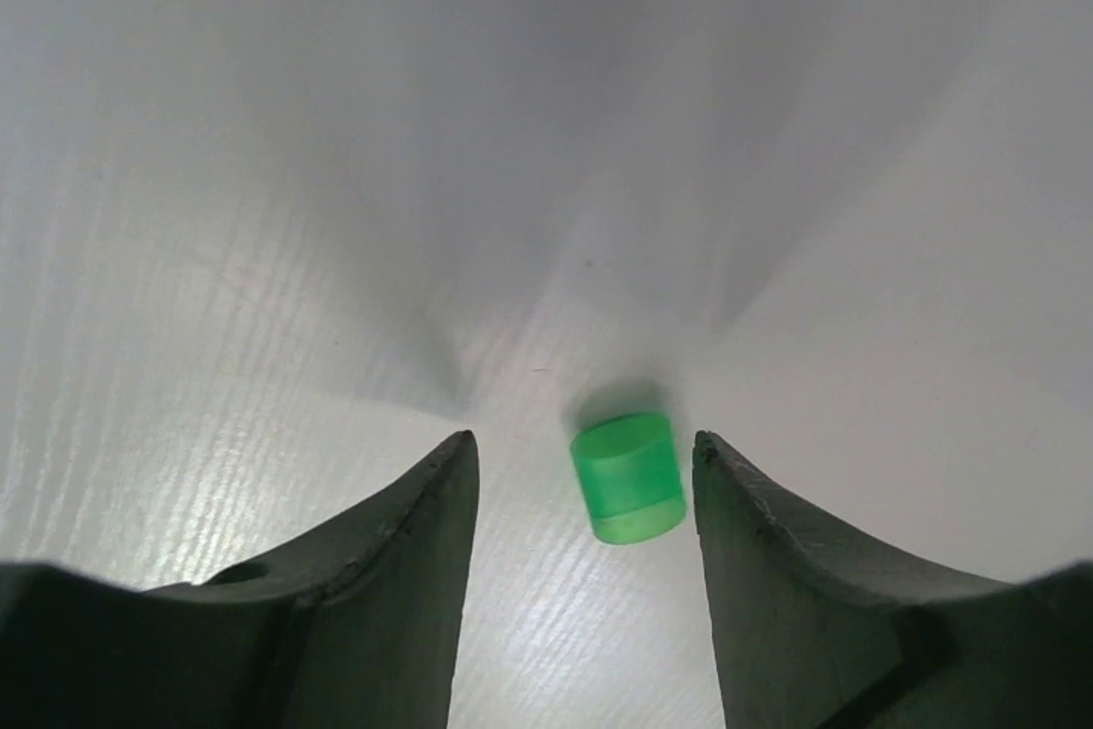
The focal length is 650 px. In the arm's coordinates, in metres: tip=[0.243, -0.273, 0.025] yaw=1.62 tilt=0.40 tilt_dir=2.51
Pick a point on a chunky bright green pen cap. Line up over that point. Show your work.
Chunky bright green pen cap: pixel (623, 451)
Going straight down, the gripper lands at: (568, 403)
Gap right in the image ≈ 0.011 m
Gap up in the image ≈ -0.009 m
Image right, in the arm's axes = (cos(yaw), sin(yaw)) = (cos(1.62), sin(1.62)) = (-0.049, 0.999)
Image up, in the arm's axes = (-sin(yaw), cos(yaw)) = (-0.999, -0.049)
Move = gap right × image right + gap up × image up = 0.011 × (-0.049, 0.999) + (-0.009) × (-0.999, -0.049) = (0.008, 0.011) m
New position = tip + move = (0.243, -0.273) + (0.008, 0.011) = (0.251, -0.262) m
Distance to move = √(0.008² + 0.011²) = 0.014 m
Lined up before the move (within 0.02 m)? 0.014 < 0.02, so yes
